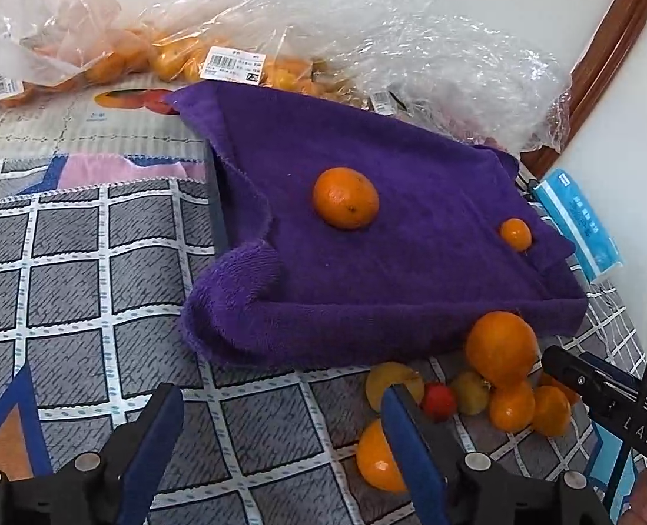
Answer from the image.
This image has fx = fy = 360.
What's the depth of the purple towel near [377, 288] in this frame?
about 210 millimetres
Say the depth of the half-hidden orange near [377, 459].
about 125 millimetres
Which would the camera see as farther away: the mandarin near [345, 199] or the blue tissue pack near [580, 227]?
the blue tissue pack
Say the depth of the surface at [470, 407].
about 173 millimetres
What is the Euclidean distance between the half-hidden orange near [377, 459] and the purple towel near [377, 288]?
about 105 millimetres
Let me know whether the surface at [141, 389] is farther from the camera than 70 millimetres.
yes
